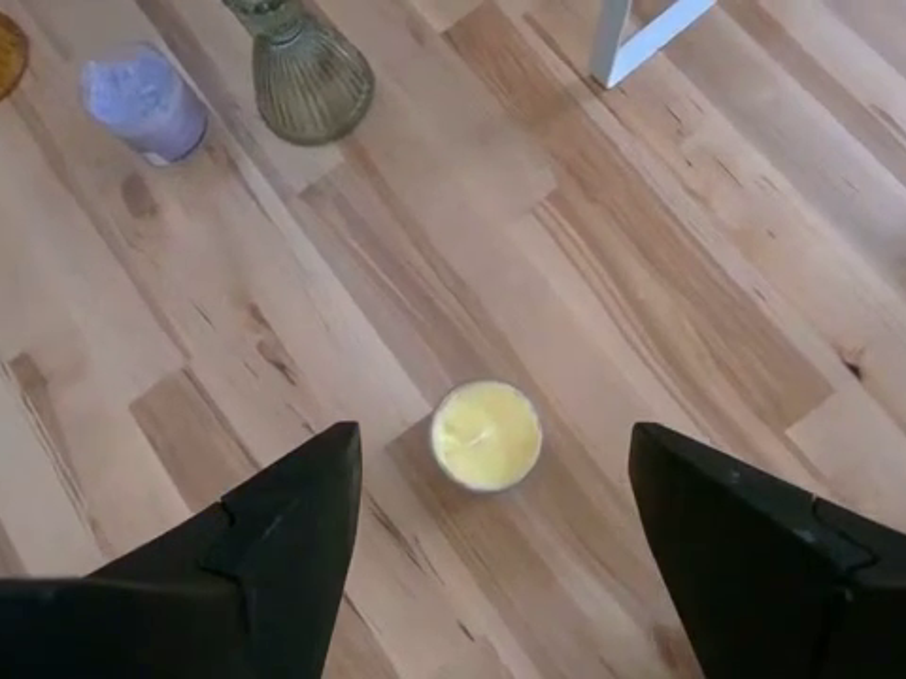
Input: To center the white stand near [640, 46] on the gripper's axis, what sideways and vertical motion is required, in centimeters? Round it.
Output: 10 centimeters to the right, then 9 centimeters up.
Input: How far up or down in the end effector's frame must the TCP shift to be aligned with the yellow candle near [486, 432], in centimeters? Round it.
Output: 8 centimeters down.
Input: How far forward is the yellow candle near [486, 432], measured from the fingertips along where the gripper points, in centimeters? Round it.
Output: 15 centimeters.
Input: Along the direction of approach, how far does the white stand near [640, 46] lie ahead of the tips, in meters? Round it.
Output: 0.28 meters.
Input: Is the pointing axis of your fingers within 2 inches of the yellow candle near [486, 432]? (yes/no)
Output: No.
